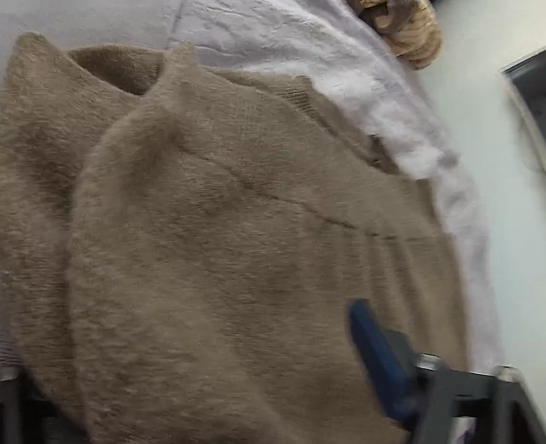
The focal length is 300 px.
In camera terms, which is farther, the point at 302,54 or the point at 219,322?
the point at 302,54

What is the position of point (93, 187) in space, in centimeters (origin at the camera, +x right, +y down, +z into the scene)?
(-5.8, -1.1, 8.3)

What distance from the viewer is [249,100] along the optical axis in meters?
0.16

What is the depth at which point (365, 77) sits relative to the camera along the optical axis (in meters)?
0.33

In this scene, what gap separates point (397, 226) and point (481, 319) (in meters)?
0.30

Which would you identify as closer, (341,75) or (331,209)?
(331,209)

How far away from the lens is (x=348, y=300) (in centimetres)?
17.1

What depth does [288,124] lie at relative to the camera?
0.17 meters

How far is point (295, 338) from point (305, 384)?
2.3cm

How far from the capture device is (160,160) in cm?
10.8

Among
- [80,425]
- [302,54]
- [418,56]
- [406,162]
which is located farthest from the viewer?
[418,56]

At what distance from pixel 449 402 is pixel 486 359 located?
1.462 ft

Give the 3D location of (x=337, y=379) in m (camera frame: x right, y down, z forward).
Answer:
(0.034, 0.081, 0.135)

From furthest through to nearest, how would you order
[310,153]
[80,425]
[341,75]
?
1. [341,75]
2. [310,153]
3. [80,425]

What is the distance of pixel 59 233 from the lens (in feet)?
0.25

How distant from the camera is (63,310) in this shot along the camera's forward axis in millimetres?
69

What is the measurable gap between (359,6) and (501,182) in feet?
3.51

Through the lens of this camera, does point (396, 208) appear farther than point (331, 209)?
Yes

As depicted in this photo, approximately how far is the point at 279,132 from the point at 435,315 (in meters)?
0.24

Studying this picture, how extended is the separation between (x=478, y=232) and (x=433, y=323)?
0.31 metres

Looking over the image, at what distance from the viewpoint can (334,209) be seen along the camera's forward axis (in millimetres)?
190

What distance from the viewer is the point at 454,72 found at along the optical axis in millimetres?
1228

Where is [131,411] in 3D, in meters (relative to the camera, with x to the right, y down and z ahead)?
(-0.038, 0.052, 0.063)
